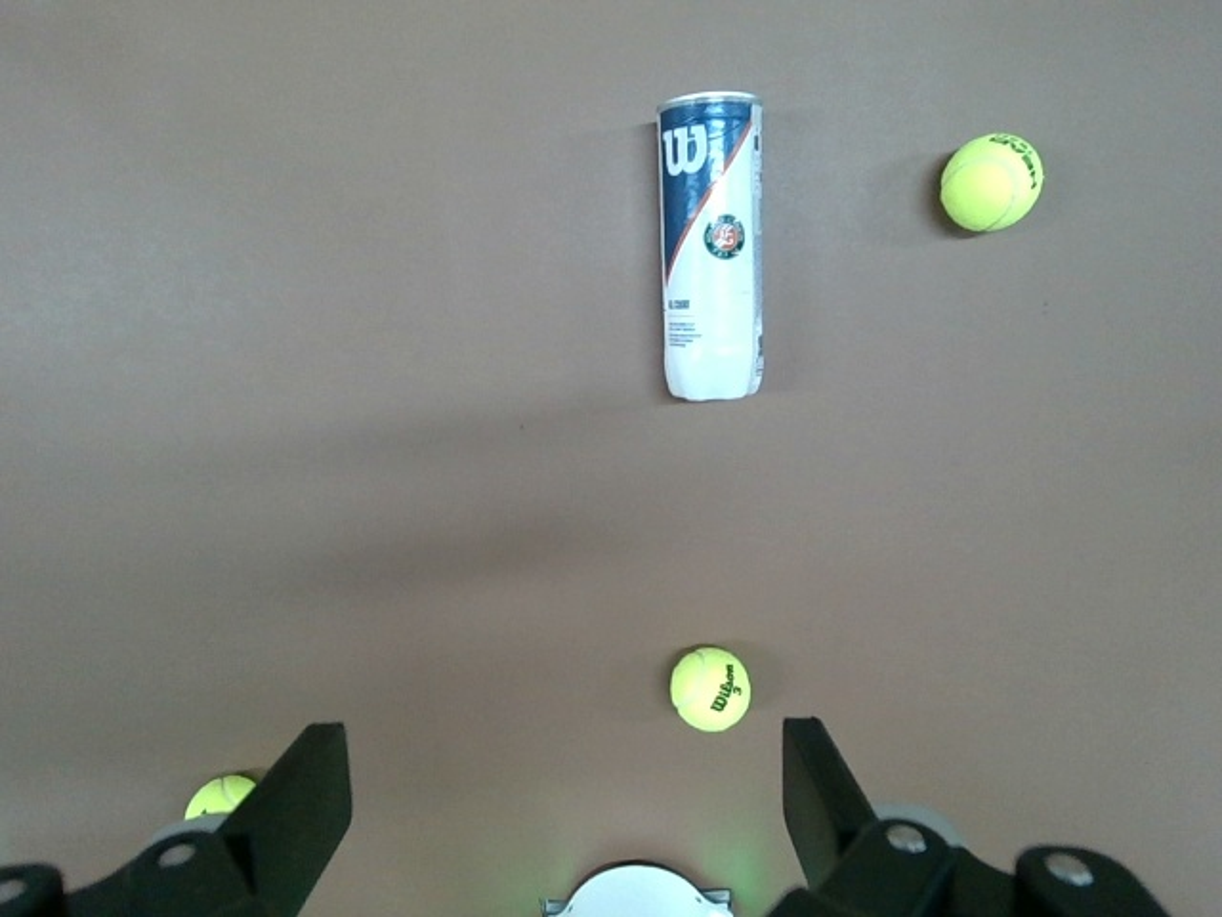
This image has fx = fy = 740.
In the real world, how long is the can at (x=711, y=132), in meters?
0.21 meters
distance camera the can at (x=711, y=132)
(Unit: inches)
20 inches
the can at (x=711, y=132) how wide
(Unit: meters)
0.07 meters
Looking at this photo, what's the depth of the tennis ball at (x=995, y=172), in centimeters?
51 centimeters
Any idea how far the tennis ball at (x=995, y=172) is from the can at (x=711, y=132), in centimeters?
20 centimeters
